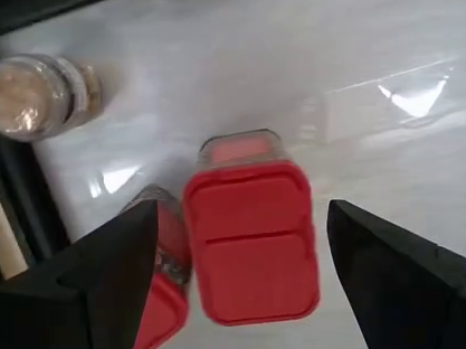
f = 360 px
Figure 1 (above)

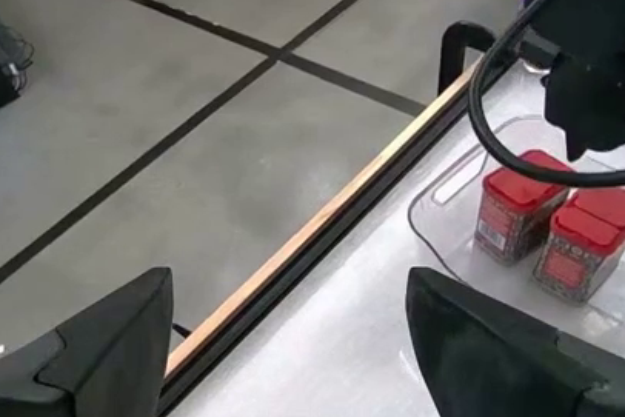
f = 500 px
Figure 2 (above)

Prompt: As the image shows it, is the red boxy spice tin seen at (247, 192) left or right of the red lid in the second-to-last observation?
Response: right

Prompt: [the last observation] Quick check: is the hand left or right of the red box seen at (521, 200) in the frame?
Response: left

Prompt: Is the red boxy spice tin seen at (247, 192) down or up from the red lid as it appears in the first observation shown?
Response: up

